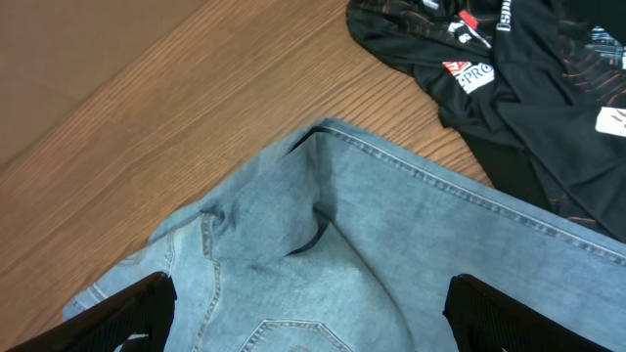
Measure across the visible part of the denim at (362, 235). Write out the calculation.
Actual size: about 51.5 cm
Opposite edges: (152, 235), (601, 235)
Size in the image = 601 - 152 = 449 px
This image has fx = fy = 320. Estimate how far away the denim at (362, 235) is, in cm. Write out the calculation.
Distance from the camera = focal length * actual size / size in the image = 320 * 51.5 / 449 = 36.7 cm
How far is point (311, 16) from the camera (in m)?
0.445
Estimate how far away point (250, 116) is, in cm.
43.6
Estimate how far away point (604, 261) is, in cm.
30.2
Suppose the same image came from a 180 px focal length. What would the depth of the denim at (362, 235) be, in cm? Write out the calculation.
Distance from the camera = focal length * actual size / size in the image = 180 * 51.5 / 449 = 20.6 cm
